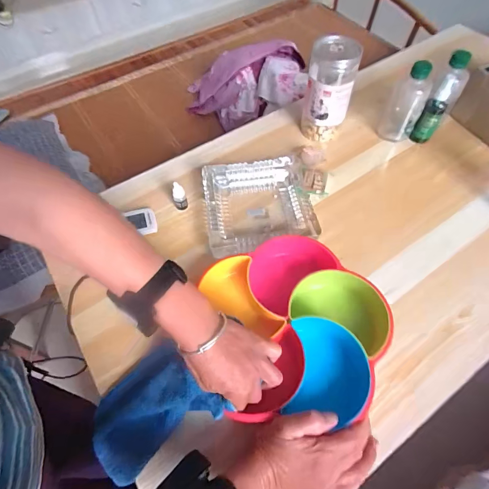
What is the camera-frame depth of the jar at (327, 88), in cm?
61.2
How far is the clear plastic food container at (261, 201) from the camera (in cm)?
56.0
